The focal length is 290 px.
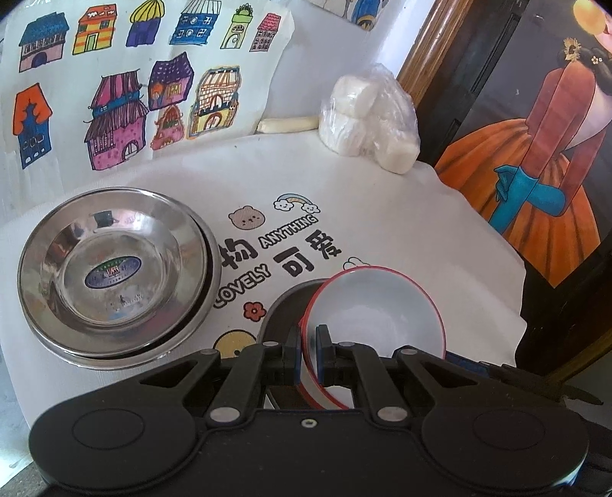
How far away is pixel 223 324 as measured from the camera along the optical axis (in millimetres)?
214

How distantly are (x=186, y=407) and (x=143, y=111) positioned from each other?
32.5 centimetres

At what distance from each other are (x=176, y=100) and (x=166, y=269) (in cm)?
21.8

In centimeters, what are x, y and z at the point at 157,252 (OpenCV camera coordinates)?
(-12.9, -1.0, 22.0)

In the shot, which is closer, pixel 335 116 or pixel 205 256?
pixel 205 256

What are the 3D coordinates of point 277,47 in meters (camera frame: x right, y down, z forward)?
(-0.046, -0.321, 0.333)

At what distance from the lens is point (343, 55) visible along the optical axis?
0.460m

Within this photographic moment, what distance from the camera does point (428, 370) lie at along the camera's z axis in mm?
86

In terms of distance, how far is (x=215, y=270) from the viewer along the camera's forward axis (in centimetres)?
20.7

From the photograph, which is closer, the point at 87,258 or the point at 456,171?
the point at 87,258

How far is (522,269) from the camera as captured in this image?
1.616ft

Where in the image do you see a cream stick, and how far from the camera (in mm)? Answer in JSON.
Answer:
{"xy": [287, 124], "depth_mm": 452}

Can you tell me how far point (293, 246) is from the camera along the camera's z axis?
29.9cm

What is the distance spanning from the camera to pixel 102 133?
22.6 cm

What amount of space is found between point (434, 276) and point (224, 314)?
0.272 meters

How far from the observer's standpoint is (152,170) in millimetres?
290

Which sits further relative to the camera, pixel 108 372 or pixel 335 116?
pixel 335 116

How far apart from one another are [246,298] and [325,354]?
144 millimetres

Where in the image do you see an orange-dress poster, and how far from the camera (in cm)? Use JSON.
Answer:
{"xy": [536, 172], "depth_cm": 62.4}
